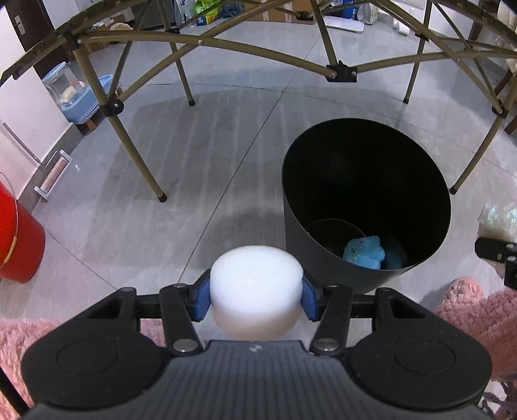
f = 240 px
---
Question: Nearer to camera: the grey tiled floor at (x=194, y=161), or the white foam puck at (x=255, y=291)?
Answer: The white foam puck

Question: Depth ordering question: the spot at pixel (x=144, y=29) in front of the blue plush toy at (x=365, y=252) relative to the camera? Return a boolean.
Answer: False

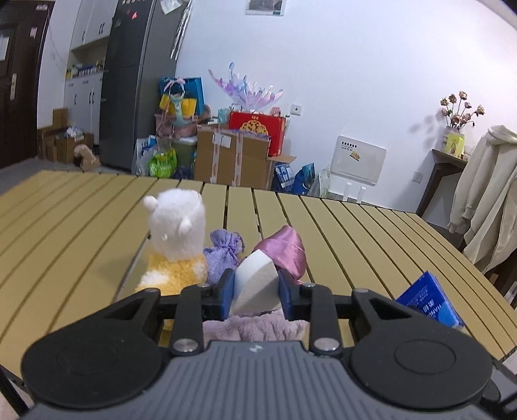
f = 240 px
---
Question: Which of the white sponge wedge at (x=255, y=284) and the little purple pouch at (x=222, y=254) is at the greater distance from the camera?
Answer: The little purple pouch

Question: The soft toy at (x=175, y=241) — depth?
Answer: 20.3 centimeters

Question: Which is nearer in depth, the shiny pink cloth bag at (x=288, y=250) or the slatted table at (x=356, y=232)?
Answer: The shiny pink cloth bag

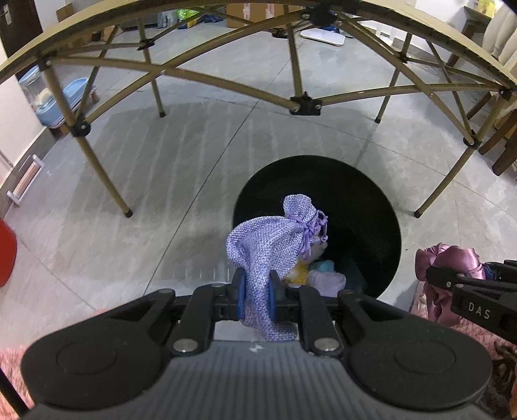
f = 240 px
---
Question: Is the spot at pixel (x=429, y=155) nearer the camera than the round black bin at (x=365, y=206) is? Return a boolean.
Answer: False

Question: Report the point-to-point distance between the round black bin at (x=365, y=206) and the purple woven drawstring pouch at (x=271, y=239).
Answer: 25.1 centimeters

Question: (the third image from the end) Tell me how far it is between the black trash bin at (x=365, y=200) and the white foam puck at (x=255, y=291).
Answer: 39.4 centimeters

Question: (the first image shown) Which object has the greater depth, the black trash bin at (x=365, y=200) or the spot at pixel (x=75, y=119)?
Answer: The spot at pixel (x=75, y=119)

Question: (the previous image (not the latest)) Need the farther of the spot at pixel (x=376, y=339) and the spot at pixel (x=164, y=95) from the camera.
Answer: The spot at pixel (x=164, y=95)

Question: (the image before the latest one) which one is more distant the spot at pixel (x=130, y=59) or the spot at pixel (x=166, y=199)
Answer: The spot at pixel (x=130, y=59)

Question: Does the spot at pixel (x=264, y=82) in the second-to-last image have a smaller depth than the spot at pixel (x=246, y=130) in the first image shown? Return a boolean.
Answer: False

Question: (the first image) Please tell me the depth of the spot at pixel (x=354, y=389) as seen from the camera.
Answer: 4.1 centimeters

